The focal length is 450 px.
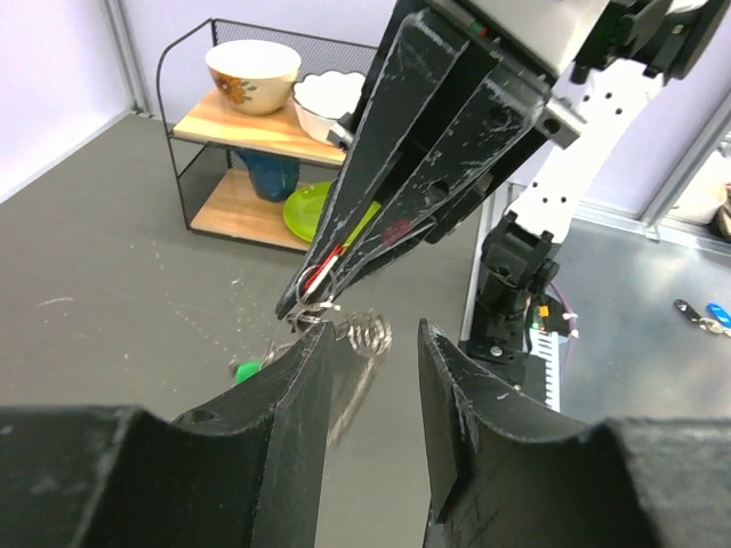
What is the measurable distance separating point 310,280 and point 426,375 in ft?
0.253

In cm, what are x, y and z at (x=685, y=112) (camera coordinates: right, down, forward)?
(48.2, -24.9, 67.5)

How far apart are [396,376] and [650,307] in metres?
0.411

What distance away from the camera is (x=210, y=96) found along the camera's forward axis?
0.603 m

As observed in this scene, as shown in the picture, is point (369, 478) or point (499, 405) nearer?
point (499, 405)

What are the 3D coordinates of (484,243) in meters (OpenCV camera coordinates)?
(0.137, -0.037, 0.537)

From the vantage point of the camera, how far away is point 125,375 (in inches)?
19.67

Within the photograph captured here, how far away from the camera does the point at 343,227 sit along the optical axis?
0.170 m

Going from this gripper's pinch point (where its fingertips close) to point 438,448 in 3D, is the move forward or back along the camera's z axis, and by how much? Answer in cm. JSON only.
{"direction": "back", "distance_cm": 5.7}

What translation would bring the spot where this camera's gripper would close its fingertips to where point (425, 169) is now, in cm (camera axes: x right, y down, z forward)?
(1.8, -5.7, 1.1)

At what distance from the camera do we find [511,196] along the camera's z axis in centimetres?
81.4

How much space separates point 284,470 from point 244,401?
0.018m

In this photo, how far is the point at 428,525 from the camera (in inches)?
15.13

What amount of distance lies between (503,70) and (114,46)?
3.094 ft

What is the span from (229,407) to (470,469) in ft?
0.140

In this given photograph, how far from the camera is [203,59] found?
2.734 ft

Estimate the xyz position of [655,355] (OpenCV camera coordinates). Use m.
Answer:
(0.384, 0.110, 0.599)

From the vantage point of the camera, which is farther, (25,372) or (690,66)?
(25,372)

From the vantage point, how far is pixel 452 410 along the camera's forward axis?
7.8 cm

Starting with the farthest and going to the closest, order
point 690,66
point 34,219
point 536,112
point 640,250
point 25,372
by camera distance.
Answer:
point 640,250 → point 34,219 → point 25,372 → point 690,66 → point 536,112

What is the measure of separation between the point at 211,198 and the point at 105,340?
275 millimetres

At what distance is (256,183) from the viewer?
0.687 metres

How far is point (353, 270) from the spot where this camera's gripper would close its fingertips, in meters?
0.033

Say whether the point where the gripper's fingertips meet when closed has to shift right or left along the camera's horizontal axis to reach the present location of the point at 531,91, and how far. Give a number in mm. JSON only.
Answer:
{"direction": "right", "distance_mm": 50}

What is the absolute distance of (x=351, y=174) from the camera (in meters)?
0.166

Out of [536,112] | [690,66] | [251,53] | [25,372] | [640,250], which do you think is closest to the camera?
[536,112]
